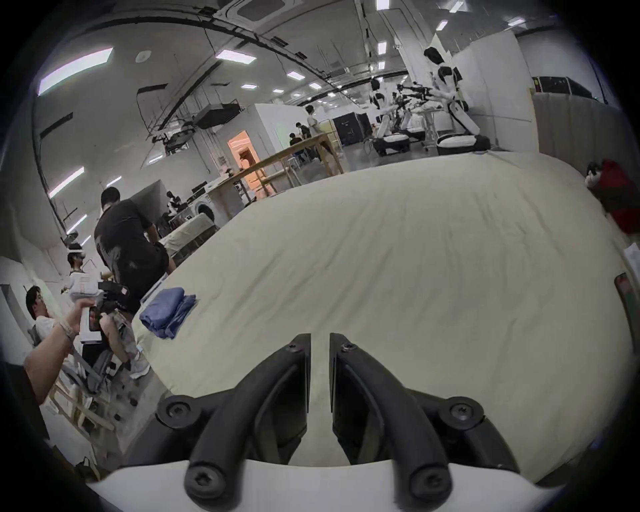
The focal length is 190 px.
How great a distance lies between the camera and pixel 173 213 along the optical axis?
4.72 metres

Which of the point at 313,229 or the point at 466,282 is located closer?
the point at 466,282

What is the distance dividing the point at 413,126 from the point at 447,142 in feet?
8.87

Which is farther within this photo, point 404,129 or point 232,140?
point 232,140

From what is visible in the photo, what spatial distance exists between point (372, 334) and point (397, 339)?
0.110 feet

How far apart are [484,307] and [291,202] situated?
2.876 ft

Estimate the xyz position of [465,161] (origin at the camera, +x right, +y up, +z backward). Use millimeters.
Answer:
(633, 413, -596)

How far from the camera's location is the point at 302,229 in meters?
0.57

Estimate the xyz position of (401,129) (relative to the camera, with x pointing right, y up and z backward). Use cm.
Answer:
(189.9, 294.2, -349.8)

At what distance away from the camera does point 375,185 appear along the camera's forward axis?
0.67 metres

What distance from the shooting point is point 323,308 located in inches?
11.35

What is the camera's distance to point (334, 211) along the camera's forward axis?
1.969 ft

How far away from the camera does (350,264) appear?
353 mm

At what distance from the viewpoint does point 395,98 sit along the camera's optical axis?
8.360 feet

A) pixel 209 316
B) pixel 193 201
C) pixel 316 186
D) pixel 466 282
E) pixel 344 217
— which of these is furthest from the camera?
pixel 193 201

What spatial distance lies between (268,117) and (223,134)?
2110mm

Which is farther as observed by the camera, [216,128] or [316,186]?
[216,128]

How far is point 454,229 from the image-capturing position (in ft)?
1.02

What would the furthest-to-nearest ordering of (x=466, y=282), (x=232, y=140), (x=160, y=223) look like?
1. (x=232, y=140)
2. (x=160, y=223)
3. (x=466, y=282)

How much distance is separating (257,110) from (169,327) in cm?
756.0

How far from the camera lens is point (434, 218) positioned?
36.4cm

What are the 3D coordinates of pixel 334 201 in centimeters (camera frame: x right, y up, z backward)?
(5.2, 20.0, -67.5)

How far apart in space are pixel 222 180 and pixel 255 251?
2.52 meters
